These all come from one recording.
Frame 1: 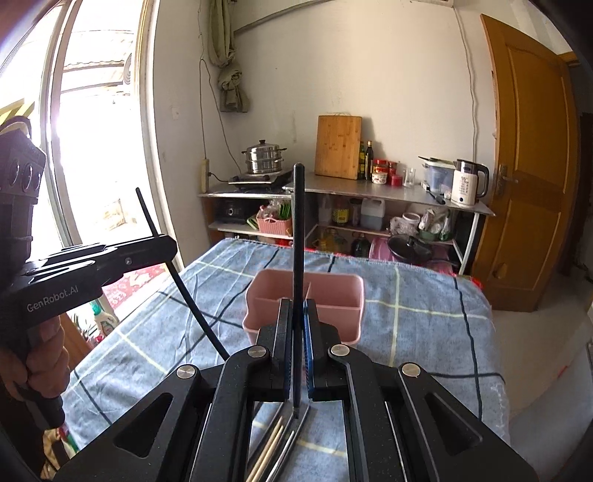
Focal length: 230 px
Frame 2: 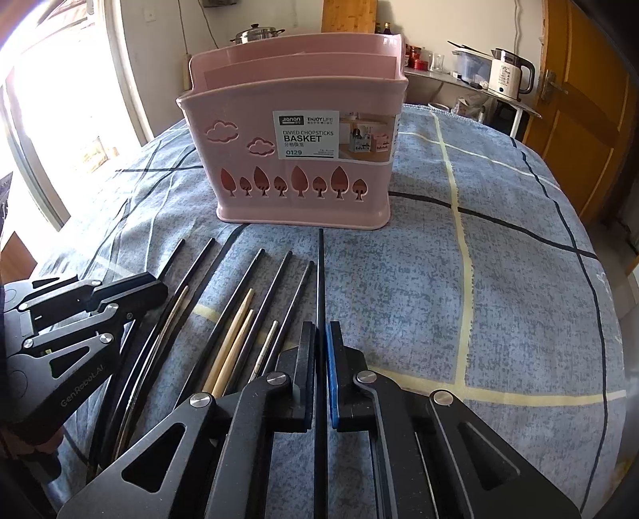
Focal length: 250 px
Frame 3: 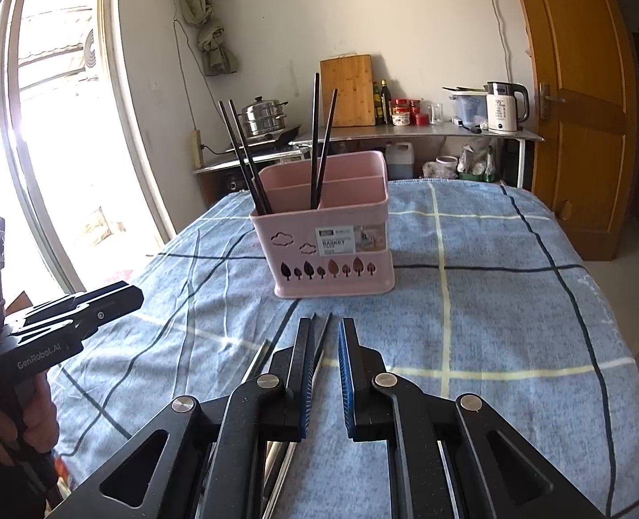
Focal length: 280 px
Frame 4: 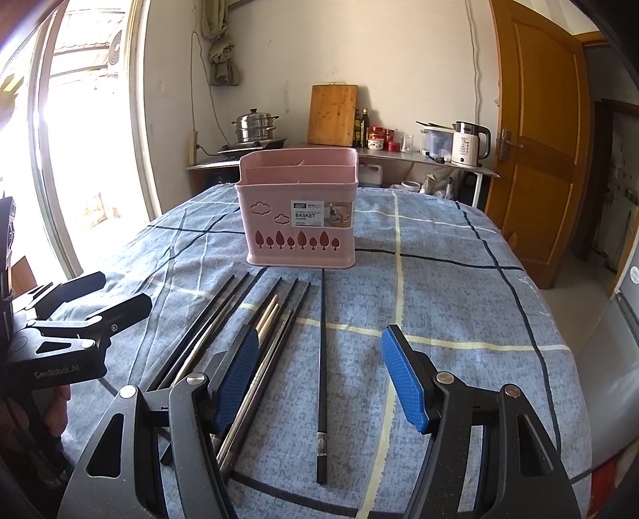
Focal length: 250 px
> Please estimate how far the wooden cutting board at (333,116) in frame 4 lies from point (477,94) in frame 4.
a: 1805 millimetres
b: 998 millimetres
b
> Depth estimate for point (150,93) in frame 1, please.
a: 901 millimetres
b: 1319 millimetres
a
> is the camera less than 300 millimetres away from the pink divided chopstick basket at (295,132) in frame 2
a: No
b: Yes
b
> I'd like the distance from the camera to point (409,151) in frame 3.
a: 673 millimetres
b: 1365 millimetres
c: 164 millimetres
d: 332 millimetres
b
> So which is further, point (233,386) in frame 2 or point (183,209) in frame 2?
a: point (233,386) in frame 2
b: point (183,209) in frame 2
b
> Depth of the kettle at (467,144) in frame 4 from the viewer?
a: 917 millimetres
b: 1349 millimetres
a
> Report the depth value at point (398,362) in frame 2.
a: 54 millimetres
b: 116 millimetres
b
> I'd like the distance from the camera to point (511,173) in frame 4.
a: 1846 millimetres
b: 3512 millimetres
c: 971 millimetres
c
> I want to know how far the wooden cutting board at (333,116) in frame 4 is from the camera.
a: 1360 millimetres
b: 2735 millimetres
a
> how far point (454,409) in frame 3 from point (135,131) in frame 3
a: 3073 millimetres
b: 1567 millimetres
b
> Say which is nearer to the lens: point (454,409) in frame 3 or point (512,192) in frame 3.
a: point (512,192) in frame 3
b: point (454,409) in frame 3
b
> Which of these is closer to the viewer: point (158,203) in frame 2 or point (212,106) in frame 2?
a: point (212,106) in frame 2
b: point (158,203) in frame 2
a
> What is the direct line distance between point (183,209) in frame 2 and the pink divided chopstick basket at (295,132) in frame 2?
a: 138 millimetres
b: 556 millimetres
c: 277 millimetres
a
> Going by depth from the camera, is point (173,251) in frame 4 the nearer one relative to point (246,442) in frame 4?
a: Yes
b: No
b
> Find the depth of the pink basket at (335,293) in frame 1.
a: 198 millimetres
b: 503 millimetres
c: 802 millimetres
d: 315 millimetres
d
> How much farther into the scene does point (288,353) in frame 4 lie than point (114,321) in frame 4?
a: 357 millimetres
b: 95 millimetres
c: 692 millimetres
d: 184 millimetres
b
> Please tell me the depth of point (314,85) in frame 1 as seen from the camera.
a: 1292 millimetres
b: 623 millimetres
a
